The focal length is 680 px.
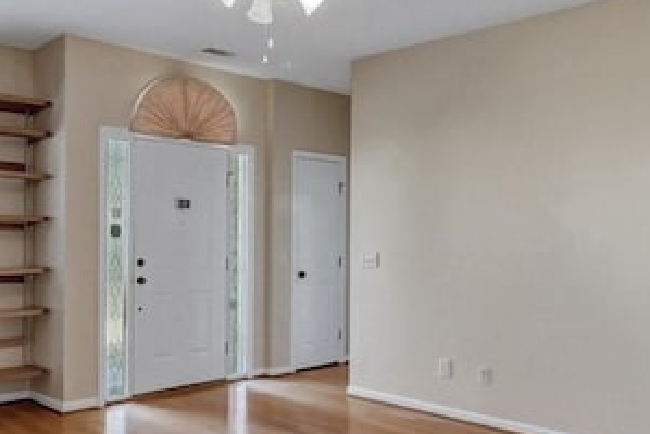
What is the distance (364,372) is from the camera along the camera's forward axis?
536 centimetres

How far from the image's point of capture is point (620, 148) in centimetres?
400

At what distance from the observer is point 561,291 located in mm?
4216

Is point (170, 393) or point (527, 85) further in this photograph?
point (170, 393)

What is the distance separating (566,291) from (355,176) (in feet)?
6.38

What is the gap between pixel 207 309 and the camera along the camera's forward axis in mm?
5824

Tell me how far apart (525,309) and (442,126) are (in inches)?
55.8

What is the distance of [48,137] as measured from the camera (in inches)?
200

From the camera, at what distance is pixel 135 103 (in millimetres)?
5329

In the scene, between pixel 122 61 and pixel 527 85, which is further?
pixel 122 61

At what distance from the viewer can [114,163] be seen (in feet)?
17.3

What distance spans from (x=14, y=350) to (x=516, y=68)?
4208 mm

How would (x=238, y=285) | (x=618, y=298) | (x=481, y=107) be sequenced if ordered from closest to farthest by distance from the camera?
1. (x=618, y=298)
2. (x=481, y=107)
3. (x=238, y=285)

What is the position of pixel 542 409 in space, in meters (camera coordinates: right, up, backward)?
(1.37, -1.22, -4.28)

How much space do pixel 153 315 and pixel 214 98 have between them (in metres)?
1.90

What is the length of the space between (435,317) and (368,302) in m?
0.65

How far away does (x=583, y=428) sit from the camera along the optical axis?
410 centimetres

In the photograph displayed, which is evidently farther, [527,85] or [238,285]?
[238,285]

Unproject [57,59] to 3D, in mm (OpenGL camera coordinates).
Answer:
(-1954, 1150, -5023)

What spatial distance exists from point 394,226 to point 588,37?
1.89 metres

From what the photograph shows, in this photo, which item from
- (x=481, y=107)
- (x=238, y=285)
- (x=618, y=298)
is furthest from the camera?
(x=238, y=285)

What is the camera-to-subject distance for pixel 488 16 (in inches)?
174

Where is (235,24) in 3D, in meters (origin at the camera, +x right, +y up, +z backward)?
(-0.61, 1.32, -4.73)
